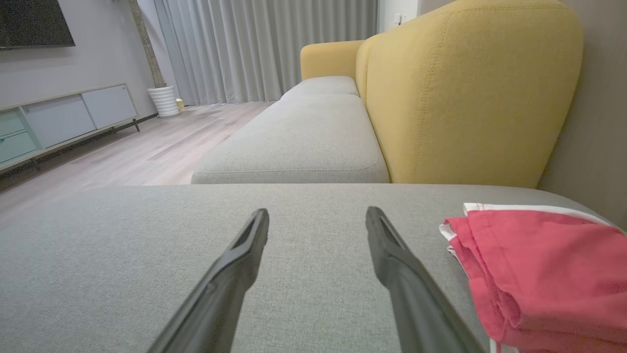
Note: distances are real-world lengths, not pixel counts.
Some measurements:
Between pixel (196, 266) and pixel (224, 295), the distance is 9.9 inches.
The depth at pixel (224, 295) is 2.7 inches.
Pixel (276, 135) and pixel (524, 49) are 24.3 inches apart.
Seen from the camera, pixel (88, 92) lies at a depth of 79.4 inches.
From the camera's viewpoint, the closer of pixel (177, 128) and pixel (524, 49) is pixel (524, 49).
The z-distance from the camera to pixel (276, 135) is 30.5 inches.
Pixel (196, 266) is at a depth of 11.2 inches.
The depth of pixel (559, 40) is 15.3 inches.
